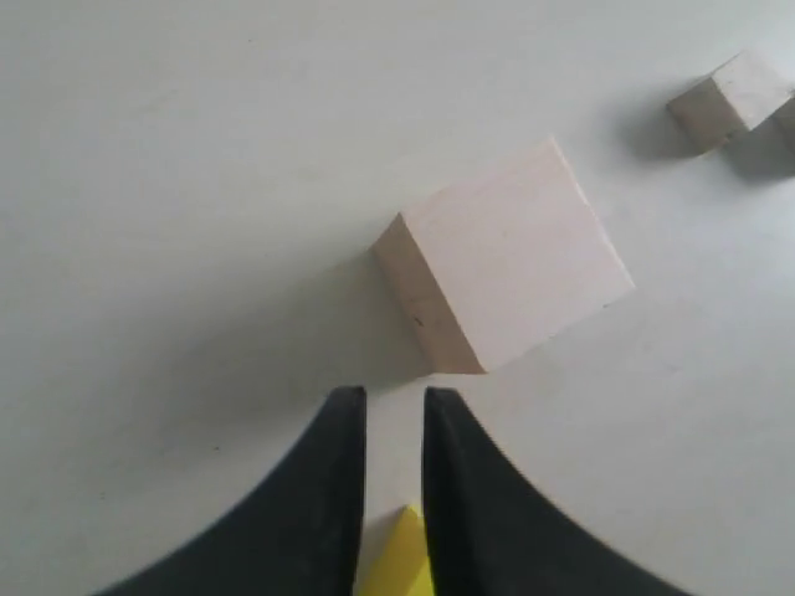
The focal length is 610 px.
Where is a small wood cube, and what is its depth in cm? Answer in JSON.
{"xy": [501, 260], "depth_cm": 25.8}
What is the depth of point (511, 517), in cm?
7.4
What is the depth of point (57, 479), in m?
0.28
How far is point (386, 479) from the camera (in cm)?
31.2
